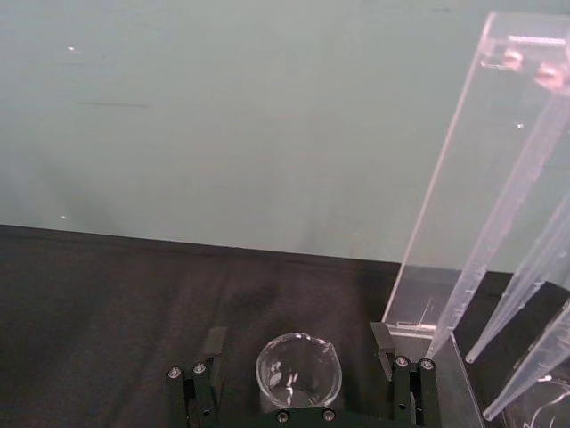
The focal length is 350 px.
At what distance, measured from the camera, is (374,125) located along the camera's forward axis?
0.60 meters

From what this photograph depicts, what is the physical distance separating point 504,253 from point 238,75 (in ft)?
2.21

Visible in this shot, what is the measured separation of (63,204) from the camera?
77.5 cm

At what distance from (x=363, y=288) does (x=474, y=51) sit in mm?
444

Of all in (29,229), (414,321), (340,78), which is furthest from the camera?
(340,78)

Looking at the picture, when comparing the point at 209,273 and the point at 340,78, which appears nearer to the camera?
the point at 209,273

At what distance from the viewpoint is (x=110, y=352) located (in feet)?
0.70

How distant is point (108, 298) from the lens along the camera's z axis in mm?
246

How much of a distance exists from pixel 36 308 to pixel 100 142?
508mm

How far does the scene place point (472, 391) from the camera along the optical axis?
20.5 centimetres

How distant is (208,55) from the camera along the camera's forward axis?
55.3 cm

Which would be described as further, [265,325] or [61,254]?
[61,254]

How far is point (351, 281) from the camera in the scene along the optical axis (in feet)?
0.89

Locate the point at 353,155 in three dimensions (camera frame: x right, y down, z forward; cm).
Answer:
(12.8, -11.0, 64.6)

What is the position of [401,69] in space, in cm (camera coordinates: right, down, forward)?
(18.2, -22.5, 53.9)

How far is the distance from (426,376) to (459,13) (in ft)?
1.73

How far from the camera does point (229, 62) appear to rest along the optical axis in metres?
0.56
